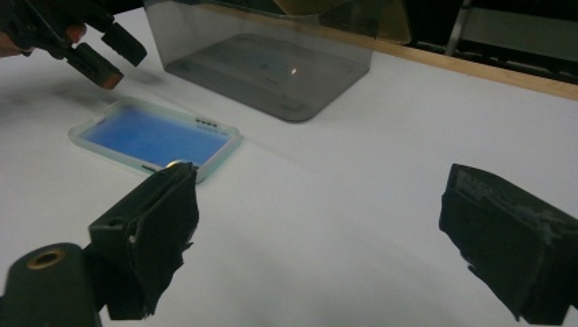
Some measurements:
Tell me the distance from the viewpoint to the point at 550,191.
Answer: About 22.0 centimetres.
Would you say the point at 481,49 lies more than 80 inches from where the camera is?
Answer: No.
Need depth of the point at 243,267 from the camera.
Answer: About 17.9 centimetres.
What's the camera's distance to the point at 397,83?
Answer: About 34.7 centimetres.
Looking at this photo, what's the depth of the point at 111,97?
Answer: About 33.0 centimetres.
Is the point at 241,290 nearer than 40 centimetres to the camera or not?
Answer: Yes.
